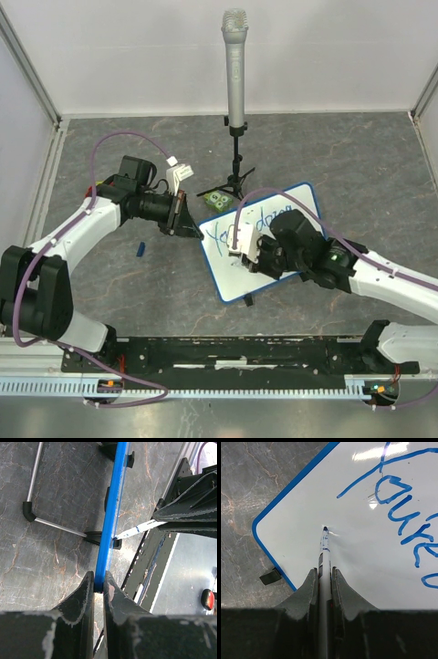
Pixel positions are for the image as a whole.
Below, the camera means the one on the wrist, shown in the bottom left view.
the blue-edged white whiteboard at pixel (112, 509) from gripper fingertips: 5.4 centimetres
